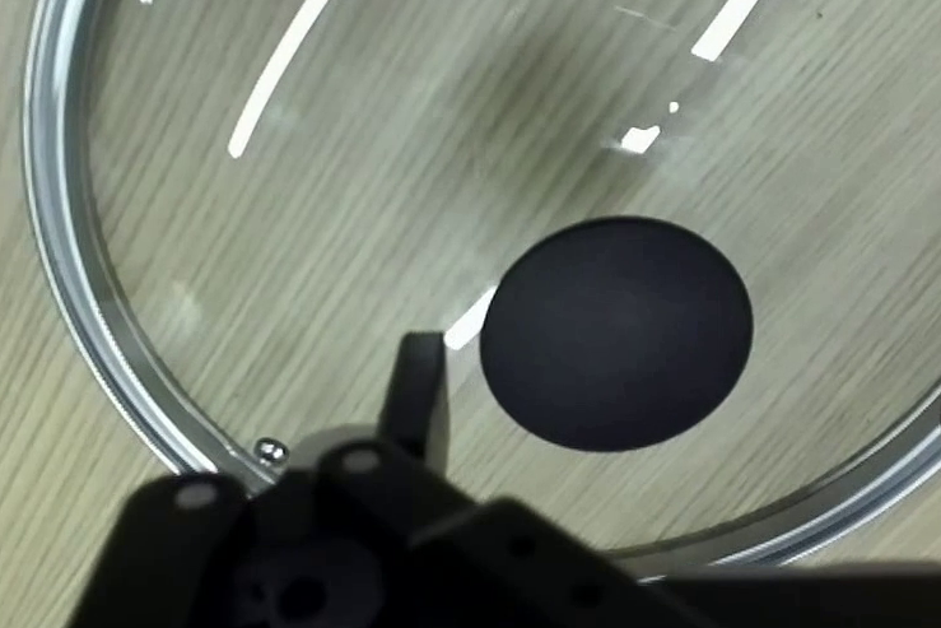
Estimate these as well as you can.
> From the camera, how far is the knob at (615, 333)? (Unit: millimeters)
193
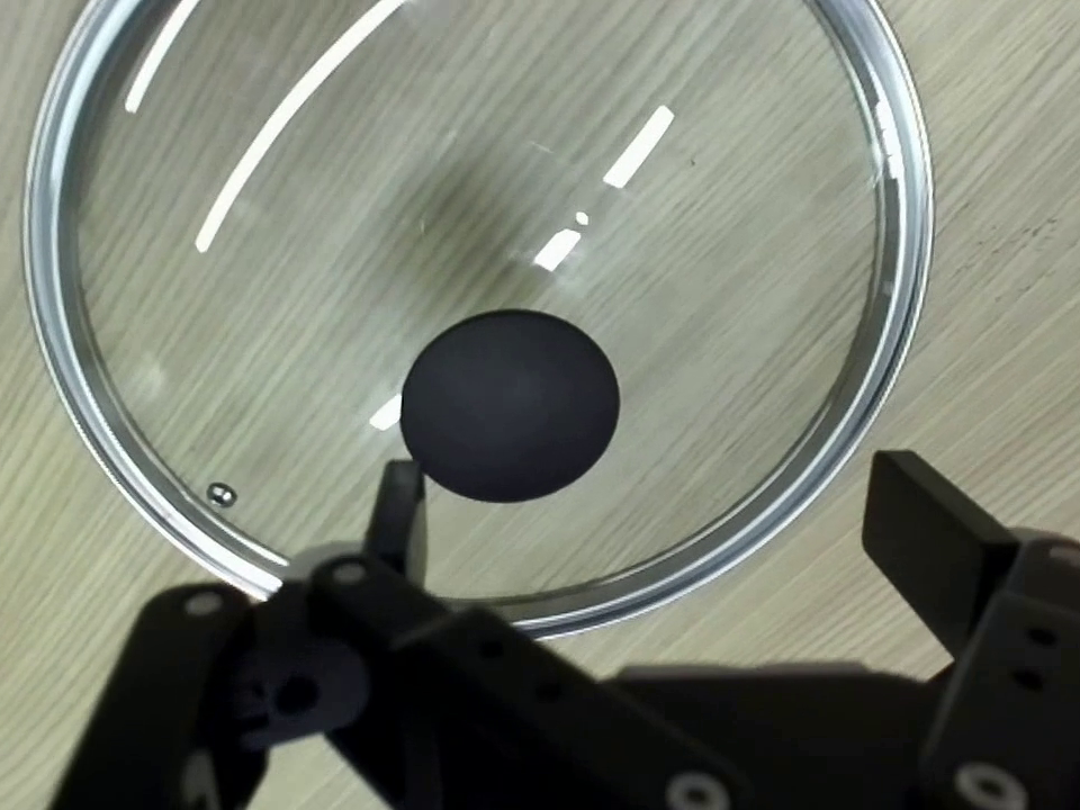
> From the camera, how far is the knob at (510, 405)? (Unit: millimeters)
212
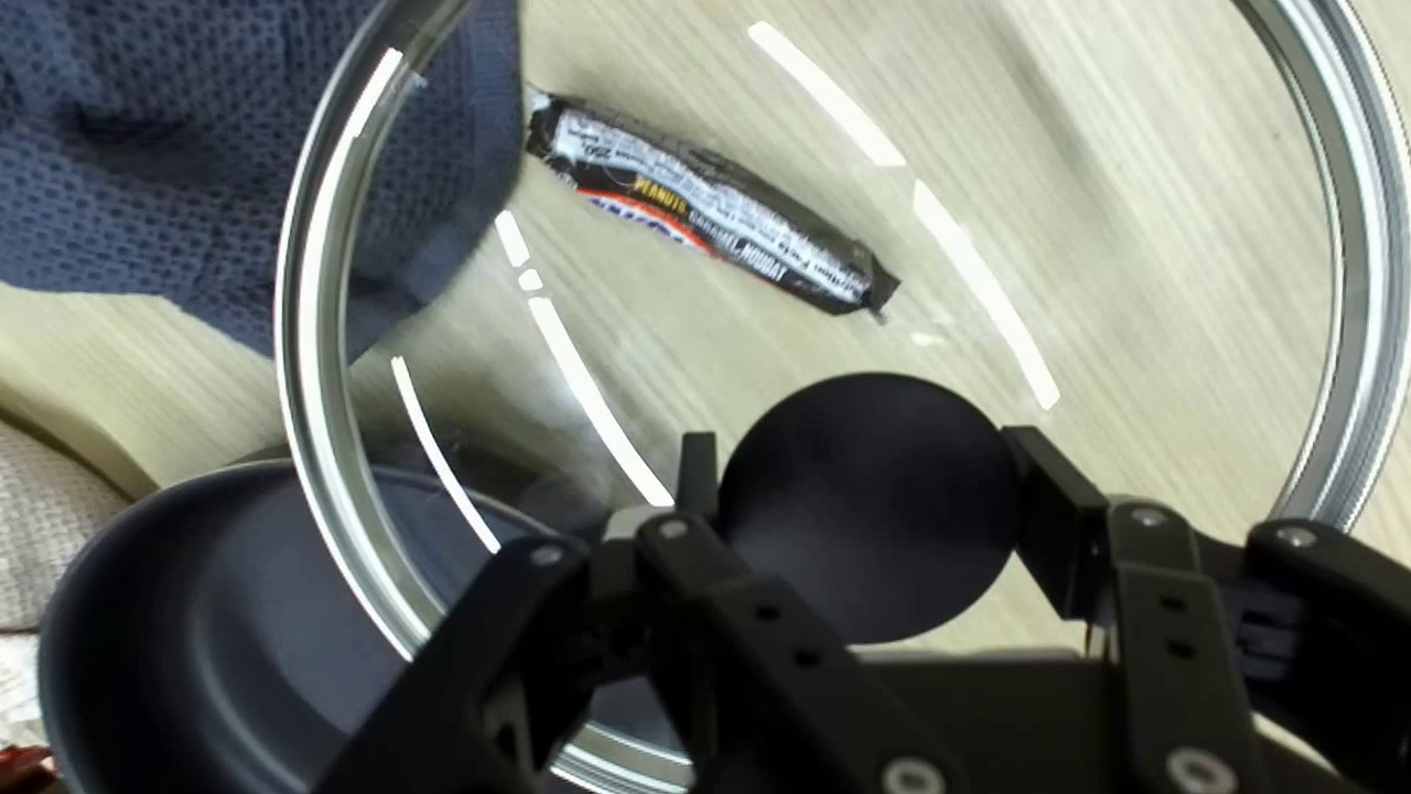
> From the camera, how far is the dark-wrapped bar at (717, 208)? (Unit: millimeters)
267
